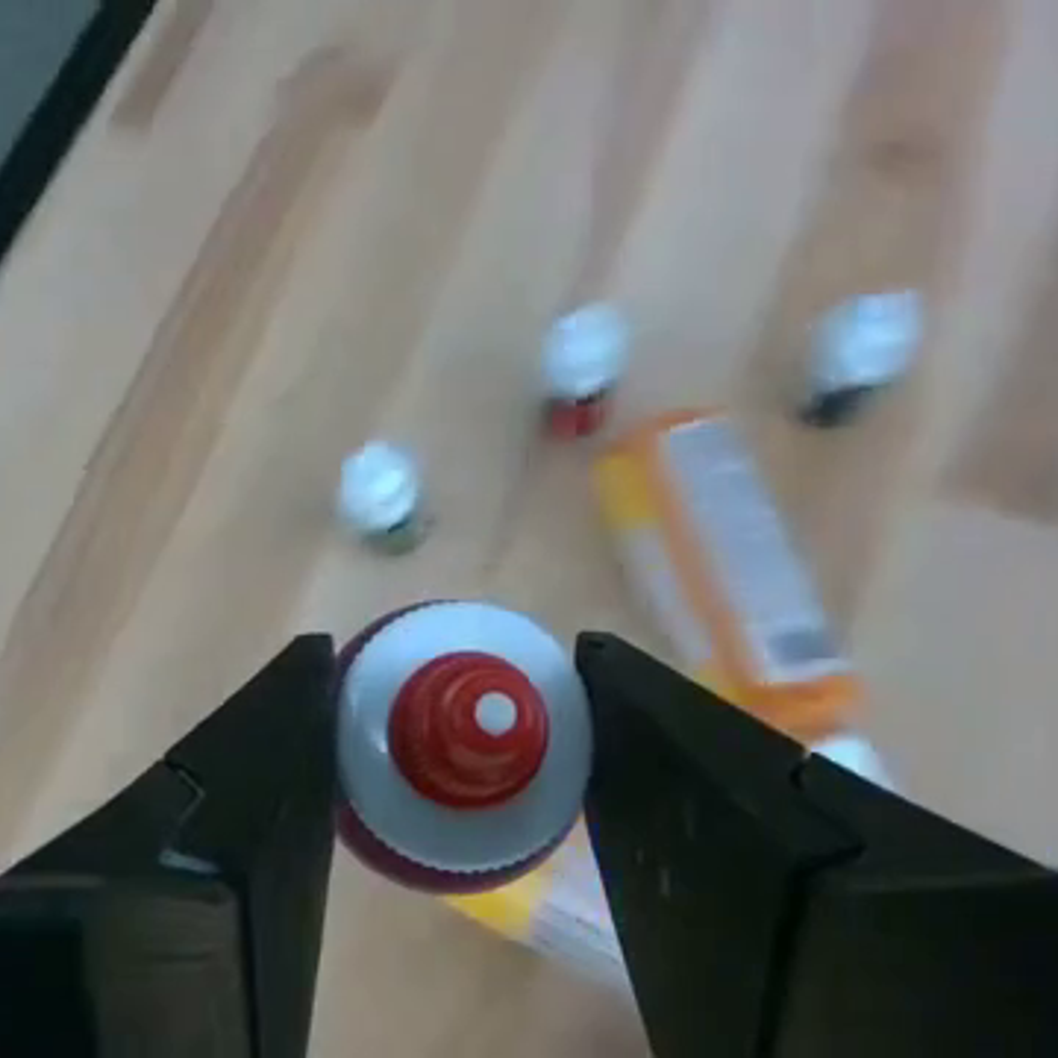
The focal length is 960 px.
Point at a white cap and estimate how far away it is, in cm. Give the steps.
Position in the image: (586, 339)
Opposite edges: (586, 307), (586, 398)
Apparent size = 398 - 307 = 91 px
Actual size ≈ 2.3 cm
Distance = focal length × actual size / apparent size = 960 × 2.3 / 91 = 24.3 cm
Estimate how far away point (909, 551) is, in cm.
24.3
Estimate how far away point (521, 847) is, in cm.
9.2
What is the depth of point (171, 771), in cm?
7.3
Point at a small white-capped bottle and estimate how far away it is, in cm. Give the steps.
Position in the image: (868, 339)
Opposite edges: (814, 347), (906, 368)
Apparent size = √((906 - 814)² + (368 - 347)²) = 94 px
Actual size ≈ 2.2 cm
Distance = focal length × actual size / apparent size = 960 × 2.2 / 94 = 22.5 cm
